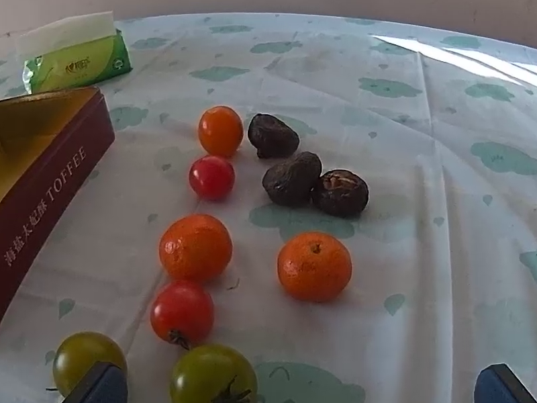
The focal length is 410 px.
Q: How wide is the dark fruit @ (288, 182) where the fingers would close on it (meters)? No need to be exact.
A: 0.04 meters
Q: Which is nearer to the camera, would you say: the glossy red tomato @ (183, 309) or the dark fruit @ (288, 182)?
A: the glossy red tomato
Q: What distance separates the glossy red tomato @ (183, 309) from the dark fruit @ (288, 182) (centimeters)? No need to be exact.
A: 11 centimeters
